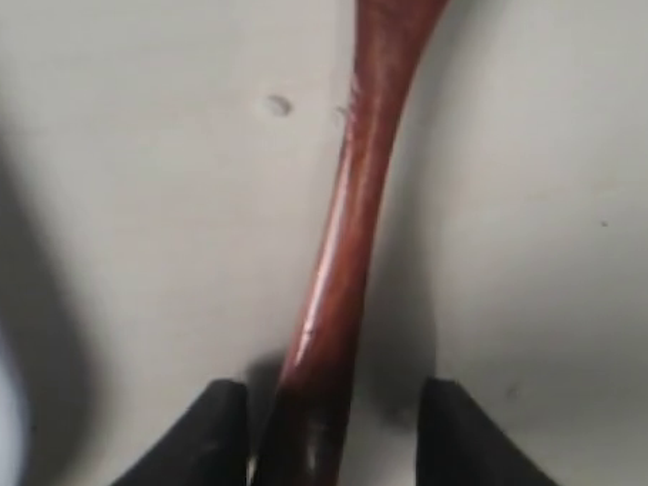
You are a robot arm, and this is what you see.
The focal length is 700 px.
The distance between the lens and the surface at (248, 255) is 12 cm.
The surface at (647, 384) and the surface at (97, 224) sit about 10 cm from each other.
In camera coordinates, the surface at (621, 181) has a depth of 12 cm.
The camera is separated from the surface at (97, 224) by 12 cm.
In this image, the depth of the surface at (231, 204) is roughly 12 cm.
The z-distance from the camera to the surface at (641, 99) is 12 cm.
Measured from the camera, the surface at (647, 384) is 13 cm away.
